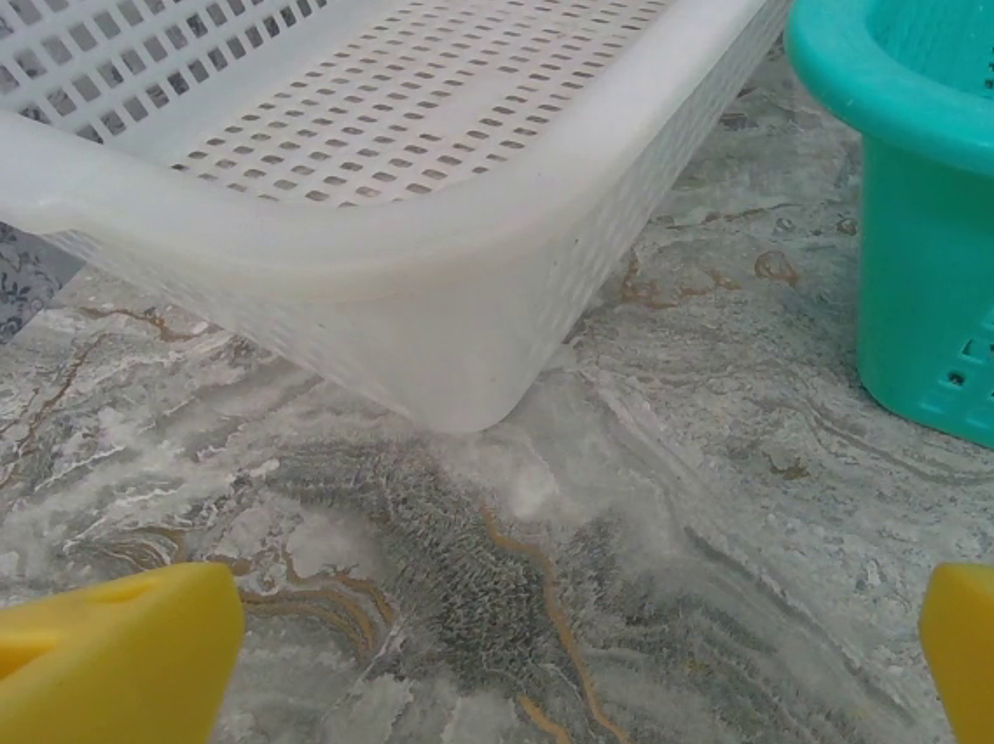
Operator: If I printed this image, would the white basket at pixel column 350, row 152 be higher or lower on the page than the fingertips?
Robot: higher
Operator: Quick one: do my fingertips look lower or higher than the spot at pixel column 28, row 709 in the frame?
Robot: higher
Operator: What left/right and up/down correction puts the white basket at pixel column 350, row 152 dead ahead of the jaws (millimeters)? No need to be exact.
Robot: 88 mm left; 25 mm up
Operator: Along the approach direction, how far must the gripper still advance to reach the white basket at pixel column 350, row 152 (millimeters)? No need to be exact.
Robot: 201 mm
